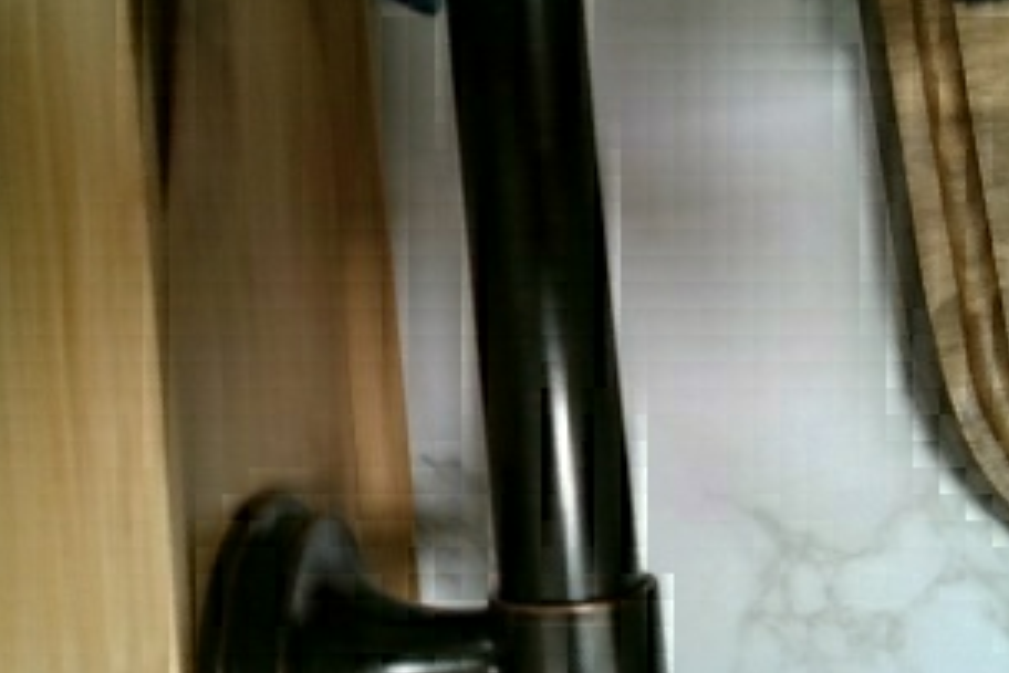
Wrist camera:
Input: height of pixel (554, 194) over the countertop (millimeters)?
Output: Around 90mm
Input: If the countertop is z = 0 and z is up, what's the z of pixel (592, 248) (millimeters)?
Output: Around 86mm
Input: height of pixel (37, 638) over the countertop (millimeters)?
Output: Around 132mm
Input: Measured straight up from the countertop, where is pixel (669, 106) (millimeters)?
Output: Around 0mm
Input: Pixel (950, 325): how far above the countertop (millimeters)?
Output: Around 17mm
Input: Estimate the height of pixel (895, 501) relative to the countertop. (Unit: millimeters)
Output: Around 0mm
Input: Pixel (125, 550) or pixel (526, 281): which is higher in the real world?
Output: Pixel (125, 550)
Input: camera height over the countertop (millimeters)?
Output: Around 239mm
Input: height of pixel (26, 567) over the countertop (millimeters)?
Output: Around 132mm
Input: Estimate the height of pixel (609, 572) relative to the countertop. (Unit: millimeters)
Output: Around 90mm
